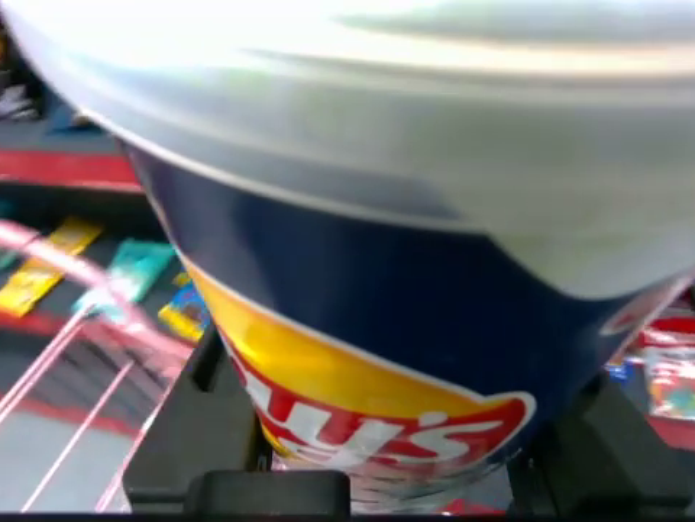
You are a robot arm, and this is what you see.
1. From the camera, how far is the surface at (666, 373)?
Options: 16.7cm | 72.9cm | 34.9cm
72.9cm
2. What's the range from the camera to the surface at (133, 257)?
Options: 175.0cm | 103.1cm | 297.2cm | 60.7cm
103.1cm
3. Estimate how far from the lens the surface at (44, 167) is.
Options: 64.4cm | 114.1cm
64.4cm
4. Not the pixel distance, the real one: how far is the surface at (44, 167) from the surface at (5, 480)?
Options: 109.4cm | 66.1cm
109.4cm
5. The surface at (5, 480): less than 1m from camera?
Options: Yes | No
No
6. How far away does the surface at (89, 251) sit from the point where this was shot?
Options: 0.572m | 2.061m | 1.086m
1.086m
